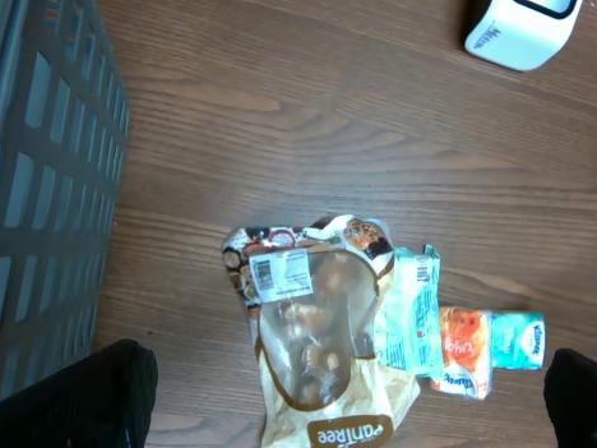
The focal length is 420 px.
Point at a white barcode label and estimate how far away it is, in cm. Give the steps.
Pixel: (282, 277)
Opposite edges: (253, 280), (309, 271)
Size in the image = √((309 - 253)² + (280 - 271)²) = 57 px
Real size ≈ 4.8 cm
Distance = focal length · real size / size in the image = 420 · 4.8 / 57 = 35.4 cm
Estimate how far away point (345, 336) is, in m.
0.342
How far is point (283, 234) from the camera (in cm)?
34.8
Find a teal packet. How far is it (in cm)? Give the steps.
Pixel: (517, 328)
Opposite edges: (518, 313), (518, 369)
Size in the image = 369 - 313 = 56 px
Real size ≈ 5.5 cm
Distance = focal length · real size / size in the image = 420 · 5.5 / 56 = 41.2 cm
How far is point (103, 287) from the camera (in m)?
0.335
